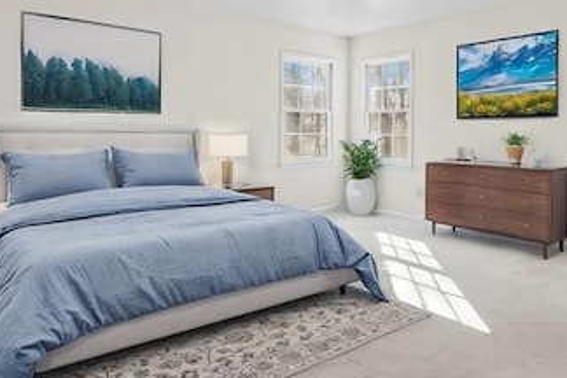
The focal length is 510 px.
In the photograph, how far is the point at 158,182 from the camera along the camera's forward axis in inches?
176

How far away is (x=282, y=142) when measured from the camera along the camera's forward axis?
6.26 m

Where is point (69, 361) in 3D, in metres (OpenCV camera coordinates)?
(-0.89, 0.72, 2.42)

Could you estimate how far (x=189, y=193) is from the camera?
3977 millimetres

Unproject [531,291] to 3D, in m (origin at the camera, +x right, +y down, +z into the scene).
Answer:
(1.72, 0.71, 3.40)

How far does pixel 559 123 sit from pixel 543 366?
3.04 m

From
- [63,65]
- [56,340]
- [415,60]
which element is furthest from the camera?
[415,60]

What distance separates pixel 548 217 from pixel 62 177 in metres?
3.98

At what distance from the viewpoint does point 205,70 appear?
554 cm

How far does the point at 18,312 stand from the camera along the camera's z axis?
2.28 metres

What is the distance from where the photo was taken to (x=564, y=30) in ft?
14.4

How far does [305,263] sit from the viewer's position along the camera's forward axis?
313 centimetres

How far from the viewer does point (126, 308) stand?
254cm

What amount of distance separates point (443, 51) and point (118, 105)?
3.55m

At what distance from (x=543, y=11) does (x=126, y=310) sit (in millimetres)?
4463

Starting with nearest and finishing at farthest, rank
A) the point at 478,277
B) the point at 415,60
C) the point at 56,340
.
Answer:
the point at 56,340
the point at 478,277
the point at 415,60

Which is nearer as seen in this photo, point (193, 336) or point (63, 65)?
point (193, 336)

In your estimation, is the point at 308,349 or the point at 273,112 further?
the point at 273,112

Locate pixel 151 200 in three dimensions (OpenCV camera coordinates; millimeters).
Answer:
(-883, 60, 3684)

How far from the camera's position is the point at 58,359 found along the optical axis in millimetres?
2379

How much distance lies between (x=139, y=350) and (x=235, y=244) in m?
0.69

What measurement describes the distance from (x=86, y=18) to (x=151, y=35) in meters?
0.59

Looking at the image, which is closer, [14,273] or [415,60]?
[14,273]
